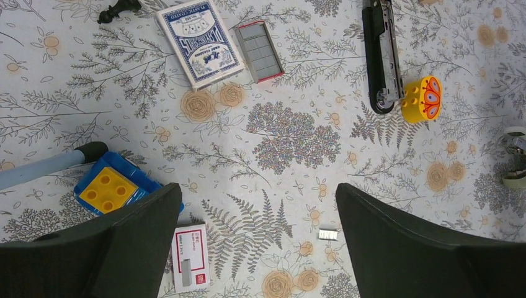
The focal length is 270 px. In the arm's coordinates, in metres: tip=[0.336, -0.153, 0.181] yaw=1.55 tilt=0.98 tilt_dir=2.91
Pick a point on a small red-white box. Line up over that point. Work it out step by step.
Small red-white box: pixel (188, 243)
Where the gripper would land: (218, 178)
Gap right in the picture ≈ -0.033 m
Gap up in the picture ≈ -0.068 m
Picture right, in the arm's axes = (cos(yaw), sin(yaw)) = (cos(1.55), sin(1.55)) = (0.021, 1.000)
Picture up, in the arm's axes = (-sin(yaw), cos(yaw)) = (-1.000, 0.021)
Move = gap right × picture right + gap up × picture up = -0.033 × (0.021, 1.000) + (-0.068) × (-1.000, 0.021) = (0.067, -0.034) m
New position = tip + move = (0.336, -0.153) + (0.067, -0.034) = (0.403, -0.187) m
Length of the move = √(0.067² + (-0.034)²) = 0.075 m
Already lined up (within 0.02 m)? 0.075 ≥ 0.02, so no
